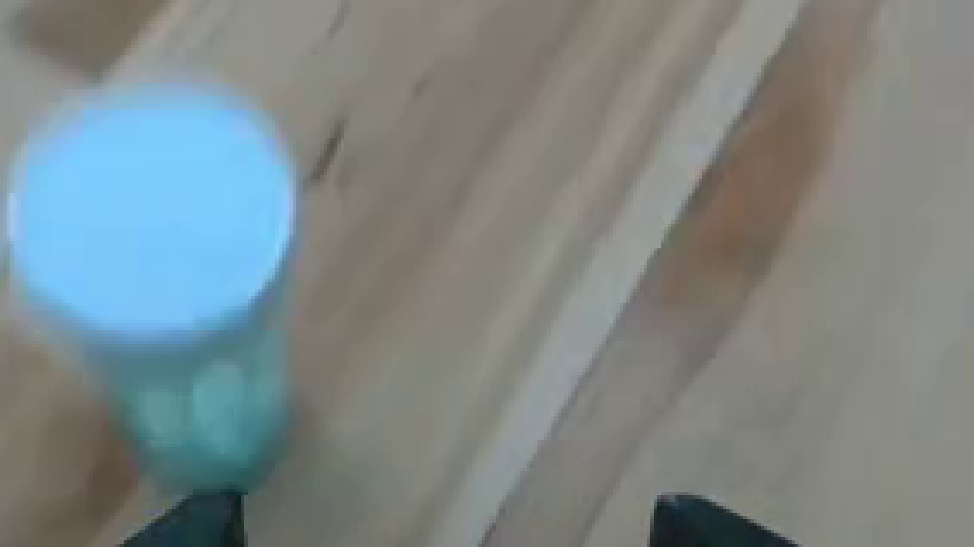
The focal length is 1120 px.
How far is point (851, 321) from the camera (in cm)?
16.7
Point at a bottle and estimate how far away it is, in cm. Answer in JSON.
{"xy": [156, 177], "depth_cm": 10.2}
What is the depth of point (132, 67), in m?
0.176
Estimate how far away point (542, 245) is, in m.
0.169
